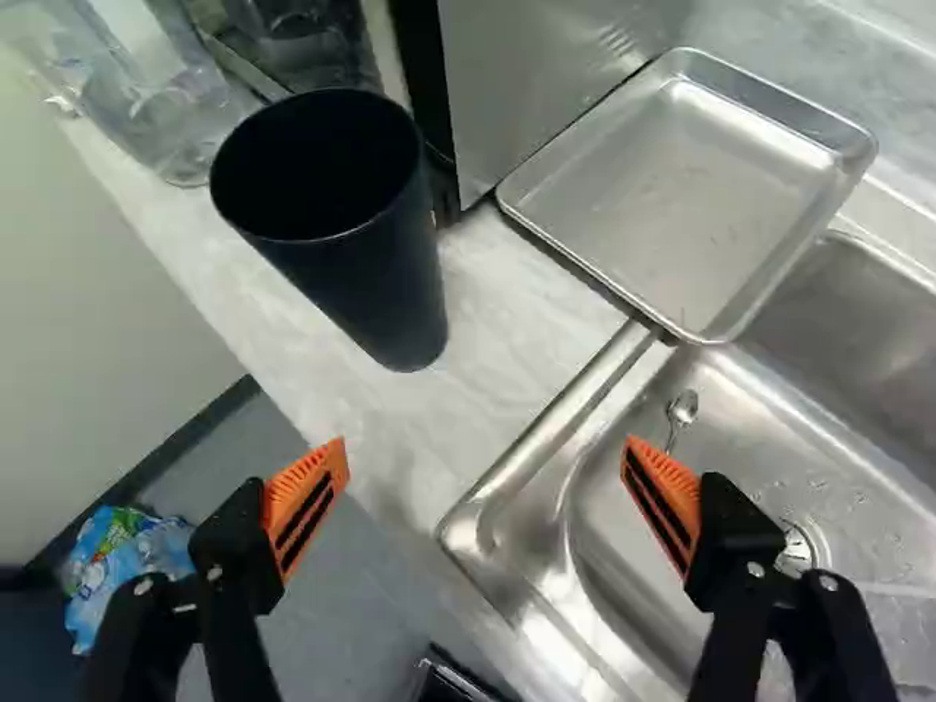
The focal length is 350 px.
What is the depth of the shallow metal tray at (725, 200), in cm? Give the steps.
True size ≈ 24.1 cm
Edge pixels: (596, 108), (802, 255)
Size in the image = √((802 − 596)² + (255 − 108)²) = 253 px
Depth = focal length × true size / size in the image = 350 × 24.1 / 253 = 33.3 cm
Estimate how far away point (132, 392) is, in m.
0.918
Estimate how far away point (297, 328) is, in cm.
30.9
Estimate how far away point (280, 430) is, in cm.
115.4
